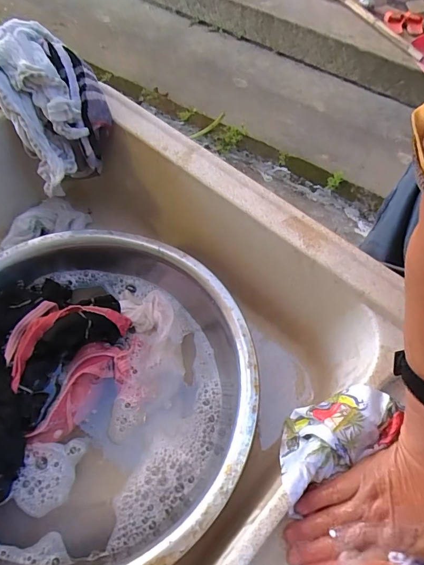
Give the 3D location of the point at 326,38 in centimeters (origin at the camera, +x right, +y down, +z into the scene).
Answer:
(58.9, -126.3, 202.9)

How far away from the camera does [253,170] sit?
171.2 centimetres

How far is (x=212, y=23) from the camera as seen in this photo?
2337 millimetres

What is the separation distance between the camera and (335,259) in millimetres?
419

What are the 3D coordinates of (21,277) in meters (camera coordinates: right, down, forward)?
(-0.269, -0.006, 0.546)

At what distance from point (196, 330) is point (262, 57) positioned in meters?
2.18

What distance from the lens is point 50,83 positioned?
1.545ft

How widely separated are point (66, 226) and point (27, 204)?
79 millimetres

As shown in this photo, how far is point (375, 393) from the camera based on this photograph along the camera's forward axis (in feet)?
1.22

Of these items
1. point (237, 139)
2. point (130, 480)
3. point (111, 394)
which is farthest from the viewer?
point (237, 139)

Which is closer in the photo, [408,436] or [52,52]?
[408,436]

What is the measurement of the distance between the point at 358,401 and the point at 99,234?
38.4 cm

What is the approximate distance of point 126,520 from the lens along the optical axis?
1.382 feet

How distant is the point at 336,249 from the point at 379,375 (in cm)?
13.4

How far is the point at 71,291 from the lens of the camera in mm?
564

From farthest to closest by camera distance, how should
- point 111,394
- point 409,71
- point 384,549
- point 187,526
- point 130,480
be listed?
1. point 409,71
2. point 111,394
3. point 130,480
4. point 187,526
5. point 384,549

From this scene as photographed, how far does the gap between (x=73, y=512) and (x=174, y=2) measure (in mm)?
2736

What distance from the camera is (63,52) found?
1.697ft

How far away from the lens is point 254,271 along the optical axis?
0.52m

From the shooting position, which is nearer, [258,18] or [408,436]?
[408,436]

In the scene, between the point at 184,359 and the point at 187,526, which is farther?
the point at 184,359

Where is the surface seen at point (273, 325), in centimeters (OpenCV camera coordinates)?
(8.6, 6.0, 55.9)

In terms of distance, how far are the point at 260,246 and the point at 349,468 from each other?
0.25m
